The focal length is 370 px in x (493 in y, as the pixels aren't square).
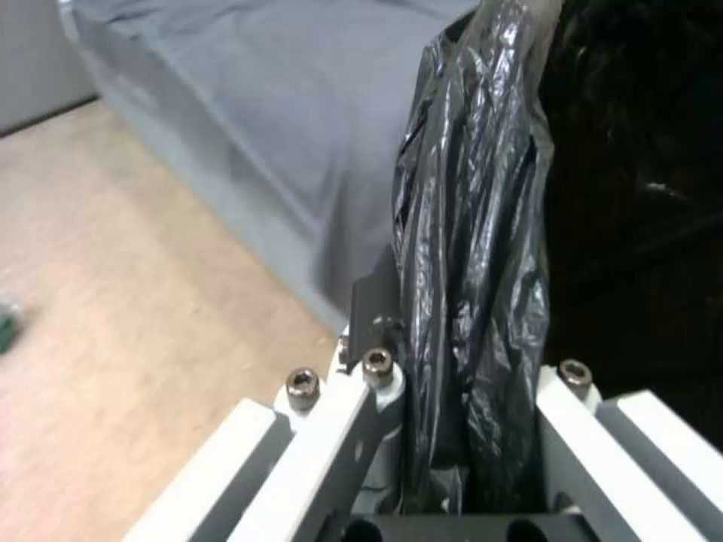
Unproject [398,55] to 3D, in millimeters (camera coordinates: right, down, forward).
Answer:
(51, -231, 514)

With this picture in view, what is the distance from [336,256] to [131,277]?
54.0 centimetres

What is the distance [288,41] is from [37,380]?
587 millimetres

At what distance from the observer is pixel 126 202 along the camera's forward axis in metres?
0.924

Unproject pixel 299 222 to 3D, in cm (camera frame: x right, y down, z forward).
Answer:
(-8.7, -5.6, 51.7)

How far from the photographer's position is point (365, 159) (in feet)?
1.310

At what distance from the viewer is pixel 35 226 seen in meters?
0.900

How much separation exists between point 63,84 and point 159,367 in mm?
1171

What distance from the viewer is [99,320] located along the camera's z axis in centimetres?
68.3

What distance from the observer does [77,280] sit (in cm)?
75.7

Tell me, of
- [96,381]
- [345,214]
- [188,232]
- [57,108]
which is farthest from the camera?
[57,108]

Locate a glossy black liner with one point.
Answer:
(471,248)

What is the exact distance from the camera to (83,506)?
1.567 ft

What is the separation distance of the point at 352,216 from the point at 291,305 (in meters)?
0.284

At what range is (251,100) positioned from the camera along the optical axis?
0.480 metres

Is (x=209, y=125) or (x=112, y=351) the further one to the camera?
(x=112, y=351)

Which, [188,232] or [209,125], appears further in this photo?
[188,232]

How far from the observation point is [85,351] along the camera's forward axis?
637mm
